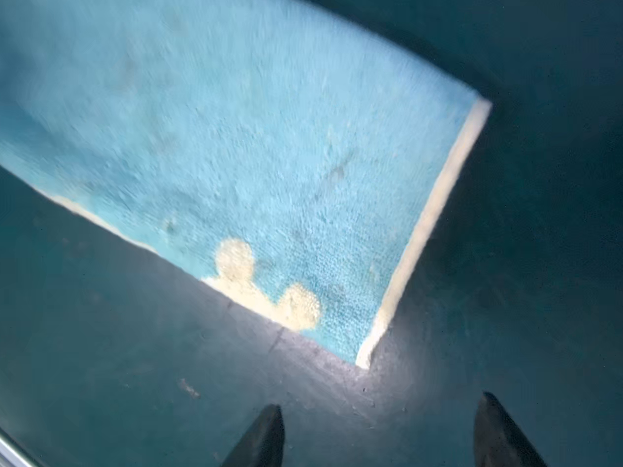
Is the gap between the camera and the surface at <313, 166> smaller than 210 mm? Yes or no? Yes
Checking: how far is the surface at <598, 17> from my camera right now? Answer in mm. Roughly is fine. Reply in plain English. It's about 121 mm away.
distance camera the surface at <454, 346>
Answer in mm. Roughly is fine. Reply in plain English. Maybe 159 mm.
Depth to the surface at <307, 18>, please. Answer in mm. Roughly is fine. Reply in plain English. Maybe 150 mm.
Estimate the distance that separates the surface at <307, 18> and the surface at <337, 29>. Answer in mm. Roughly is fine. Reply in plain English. About 14 mm apart.
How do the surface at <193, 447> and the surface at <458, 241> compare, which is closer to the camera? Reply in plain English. Looks like the surface at <458, 241>.
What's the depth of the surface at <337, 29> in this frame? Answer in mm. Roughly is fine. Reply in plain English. Around 148 mm.
